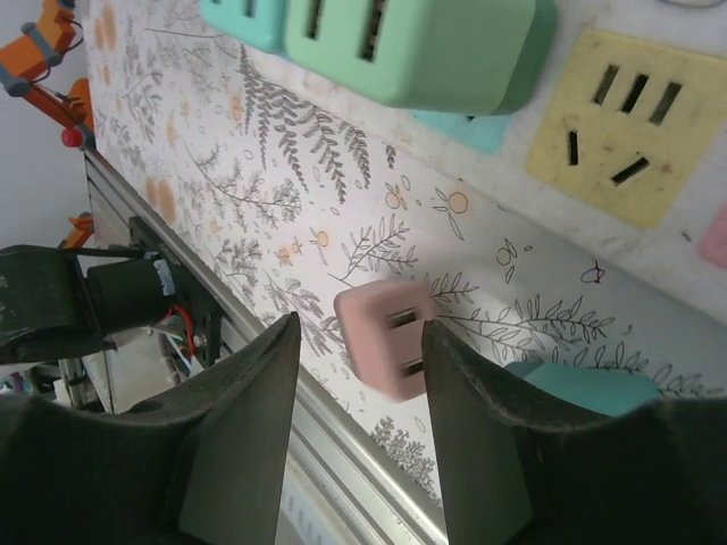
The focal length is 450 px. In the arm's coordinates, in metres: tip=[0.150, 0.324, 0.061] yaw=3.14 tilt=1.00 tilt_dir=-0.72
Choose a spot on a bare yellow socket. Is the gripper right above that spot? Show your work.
Bare yellow socket: at (619, 136)
Where the gripper would land: (397, 315)
Gap right in the picture ≈ 0.066 m
Gap up in the picture ≈ 0.061 m
Picture right, in the arm's axes = (cos(yaw), sin(yaw)) = (cos(3.14), sin(3.14)) = (-1.000, 0.002)
Picture up, in the arm's axes = (-sin(yaw), cos(yaw)) = (-0.002, -1.000)
Move = gap right × picture right + gap up × picture up = 0.066 × (-1.000, 0.002) + 0.061 × (-0.002, -1.000) = (-0.066, -0.061) m
Target = tip + move = (0.150, 0.324) + (-0.066, -0.061) = (0.084, 0.263) m
Distance to move = √((-0.066)² + (-0.061)²) = 0.090 m
Lined up (within 0.02 m)? 0.090 ≥ 0.02, so no
